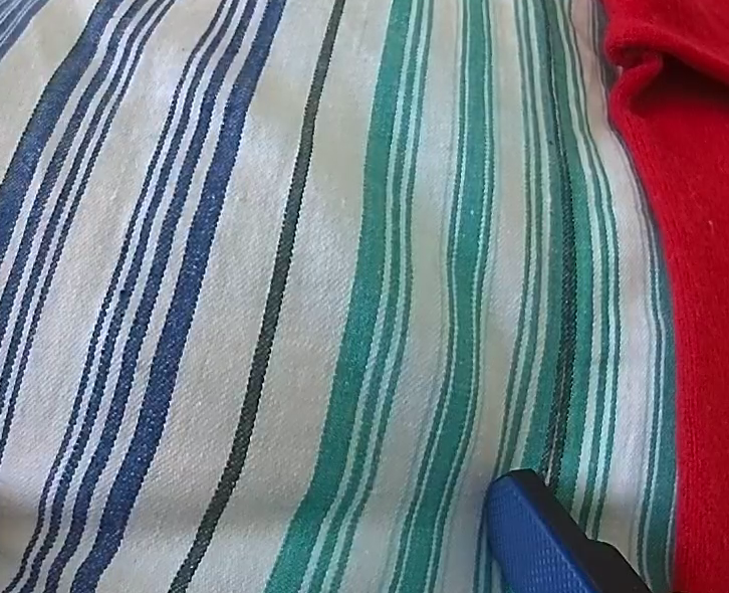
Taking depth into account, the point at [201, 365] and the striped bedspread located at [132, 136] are 5.1 centimetres apart.
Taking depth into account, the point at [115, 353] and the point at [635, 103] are 14.2 centimetres apart.
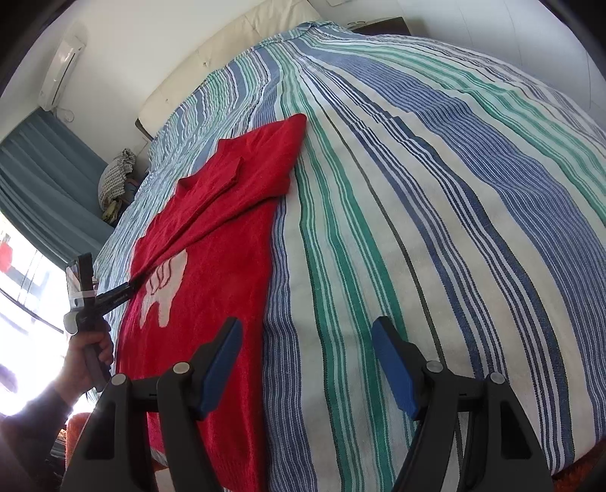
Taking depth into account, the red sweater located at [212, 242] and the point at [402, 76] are 30.5 centimetres apart.
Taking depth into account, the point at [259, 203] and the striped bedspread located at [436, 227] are 15.8 centimetres apart.
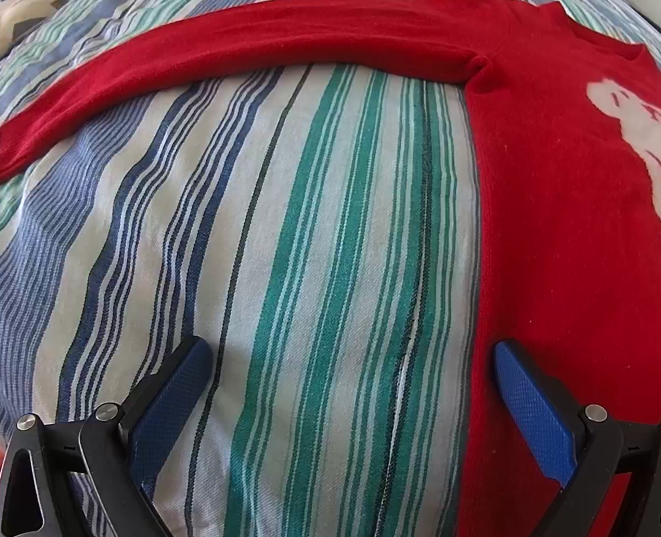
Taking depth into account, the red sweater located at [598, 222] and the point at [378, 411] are 12.0 centimetres apart.
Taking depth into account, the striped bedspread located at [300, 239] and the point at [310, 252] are 0.6 centimetres apart.
